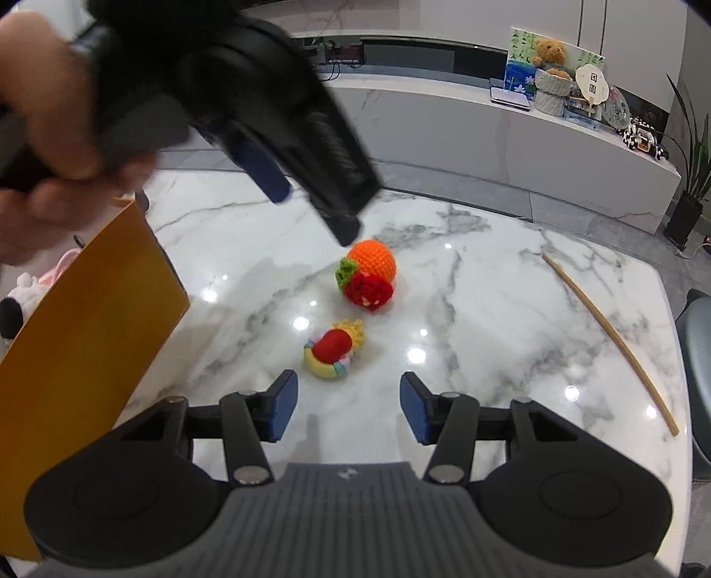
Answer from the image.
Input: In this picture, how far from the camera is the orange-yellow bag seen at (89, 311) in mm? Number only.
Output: 175
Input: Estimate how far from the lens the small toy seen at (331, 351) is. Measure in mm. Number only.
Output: 225
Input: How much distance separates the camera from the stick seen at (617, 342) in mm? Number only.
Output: 224
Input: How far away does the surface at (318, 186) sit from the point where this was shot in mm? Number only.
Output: 132
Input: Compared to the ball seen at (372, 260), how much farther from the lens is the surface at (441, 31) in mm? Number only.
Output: 702
